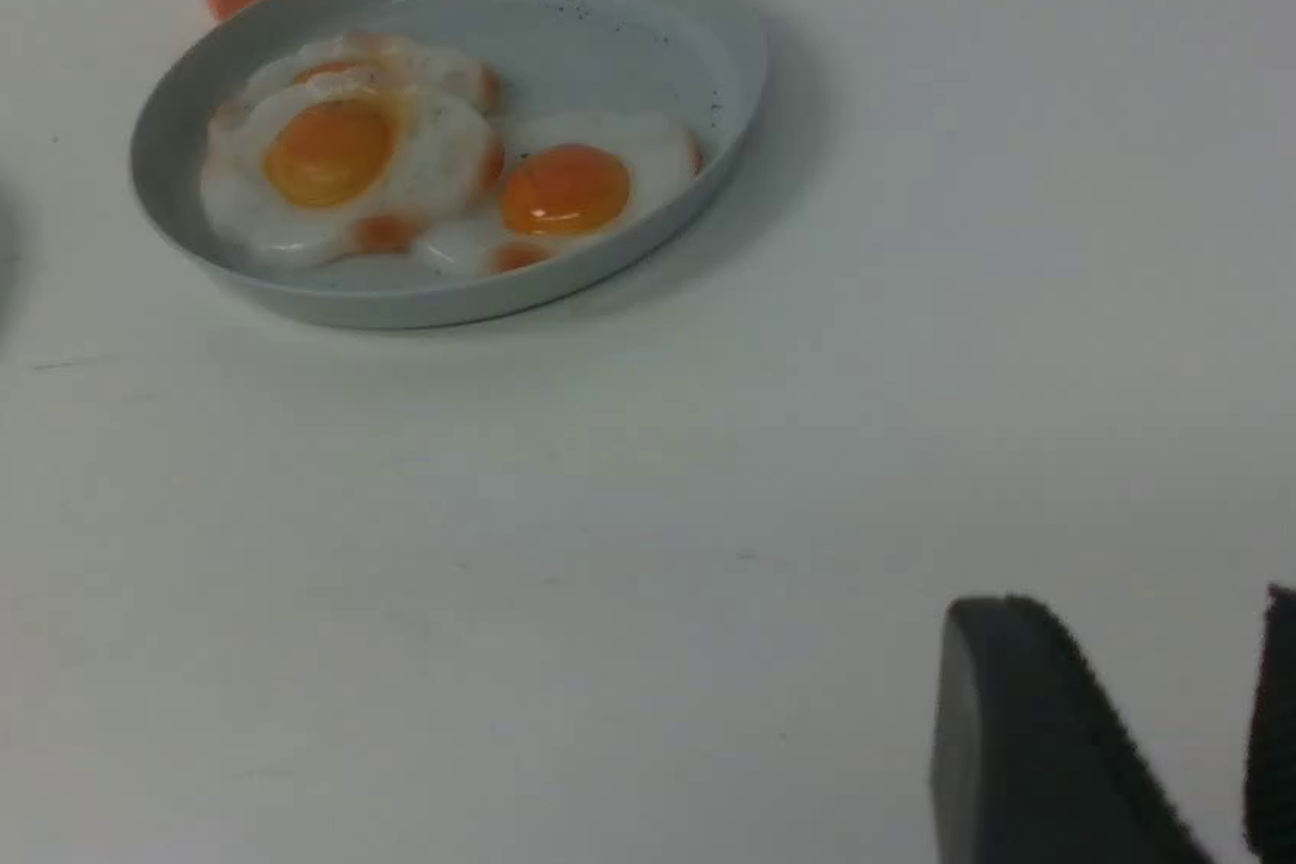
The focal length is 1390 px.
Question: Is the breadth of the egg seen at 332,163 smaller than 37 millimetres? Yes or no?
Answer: No.

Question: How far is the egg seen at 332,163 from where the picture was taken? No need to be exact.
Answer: About 39 centimetres.

